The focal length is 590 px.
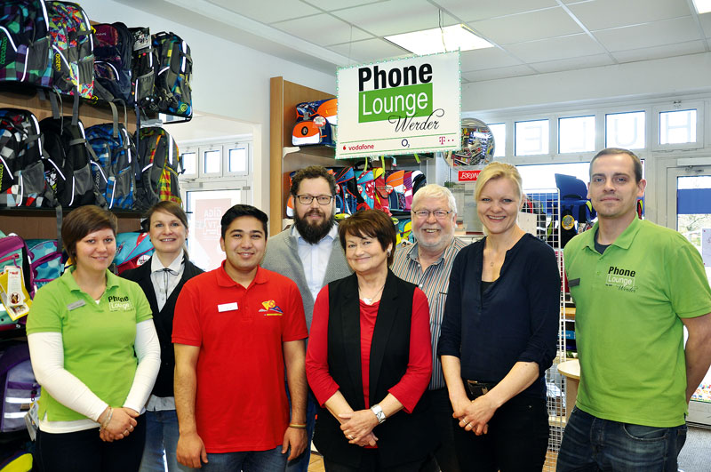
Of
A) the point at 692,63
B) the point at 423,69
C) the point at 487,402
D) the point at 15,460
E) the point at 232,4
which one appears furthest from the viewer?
the point at 692,63

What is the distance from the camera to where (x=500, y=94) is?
6.97 meters

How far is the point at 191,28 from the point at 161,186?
1.95 meters

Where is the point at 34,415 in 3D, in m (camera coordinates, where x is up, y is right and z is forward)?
(-0.73, -1.31, 2.39)

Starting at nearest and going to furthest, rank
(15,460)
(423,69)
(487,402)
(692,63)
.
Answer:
1. (487,402)
2. (15,460)
3. (423,69)
4. (692,63)

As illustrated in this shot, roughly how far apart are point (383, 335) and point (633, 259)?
0.92 meters

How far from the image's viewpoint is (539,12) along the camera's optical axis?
4.76 meters

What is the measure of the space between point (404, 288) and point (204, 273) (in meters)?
0.81

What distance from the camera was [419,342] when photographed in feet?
6.86

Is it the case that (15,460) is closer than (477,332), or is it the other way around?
(477,332)

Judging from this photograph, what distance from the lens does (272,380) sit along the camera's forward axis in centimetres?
219

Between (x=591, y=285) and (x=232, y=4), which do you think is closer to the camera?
(x=591, y=285)

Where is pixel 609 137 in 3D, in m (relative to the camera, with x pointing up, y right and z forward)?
(1.12, 2.89, 6.68)

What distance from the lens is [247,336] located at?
2.15 m

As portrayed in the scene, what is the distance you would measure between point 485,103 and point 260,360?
5675 millimetres

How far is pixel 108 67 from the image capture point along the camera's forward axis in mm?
3391

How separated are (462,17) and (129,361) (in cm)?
390

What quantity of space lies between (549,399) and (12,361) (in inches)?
126

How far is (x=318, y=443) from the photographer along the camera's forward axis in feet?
6.96

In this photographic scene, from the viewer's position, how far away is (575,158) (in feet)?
22.4

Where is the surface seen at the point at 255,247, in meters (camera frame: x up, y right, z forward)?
(-0.04, -0.38, 2.21)

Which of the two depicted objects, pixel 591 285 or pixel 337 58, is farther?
pixel 337 58

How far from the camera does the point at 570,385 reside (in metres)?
3.58
